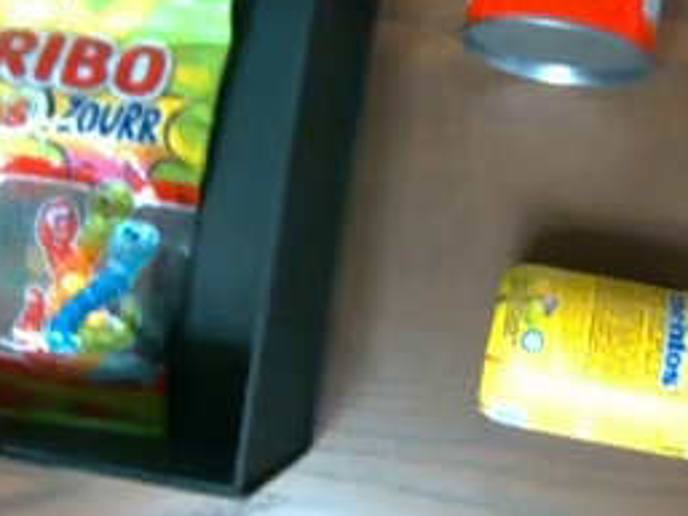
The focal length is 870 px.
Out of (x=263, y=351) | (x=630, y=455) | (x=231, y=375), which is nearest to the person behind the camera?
(x=263, y=351)

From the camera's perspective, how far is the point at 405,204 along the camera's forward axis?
0.341 m

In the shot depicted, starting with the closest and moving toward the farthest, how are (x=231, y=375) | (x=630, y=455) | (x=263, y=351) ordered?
(x=263, y=351)
(x=630, y=455)
(x=231, y=375)

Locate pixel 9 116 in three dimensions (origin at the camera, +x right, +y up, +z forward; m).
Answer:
(-0.118, 0.051, 0.335)

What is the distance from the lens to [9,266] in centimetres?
33.2

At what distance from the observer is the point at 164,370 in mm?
342

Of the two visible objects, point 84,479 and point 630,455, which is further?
point 84,479

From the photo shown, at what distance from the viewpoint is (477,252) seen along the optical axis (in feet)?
1.098

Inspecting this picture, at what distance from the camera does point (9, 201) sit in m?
0.335

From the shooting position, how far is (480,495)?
33.1 cm

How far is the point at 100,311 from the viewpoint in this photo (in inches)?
12.90

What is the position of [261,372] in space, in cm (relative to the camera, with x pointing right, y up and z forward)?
(-2.4, -3.5, 26.7)

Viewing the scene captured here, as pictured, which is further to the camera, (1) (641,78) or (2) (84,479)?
(2) (84,479)

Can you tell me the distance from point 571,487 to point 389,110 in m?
0.163

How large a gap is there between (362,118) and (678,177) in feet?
0.409

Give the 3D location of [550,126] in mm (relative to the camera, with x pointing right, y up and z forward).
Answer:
(81, 51, 331)

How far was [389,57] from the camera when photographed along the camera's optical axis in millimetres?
345

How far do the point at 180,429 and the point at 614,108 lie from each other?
20.7cm

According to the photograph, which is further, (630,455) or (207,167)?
(207,167)

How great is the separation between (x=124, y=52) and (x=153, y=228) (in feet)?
0.220

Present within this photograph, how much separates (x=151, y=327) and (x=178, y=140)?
70 millimetres

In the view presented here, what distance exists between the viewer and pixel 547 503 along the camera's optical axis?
12.82 inches

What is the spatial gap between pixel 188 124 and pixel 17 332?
9.7cm
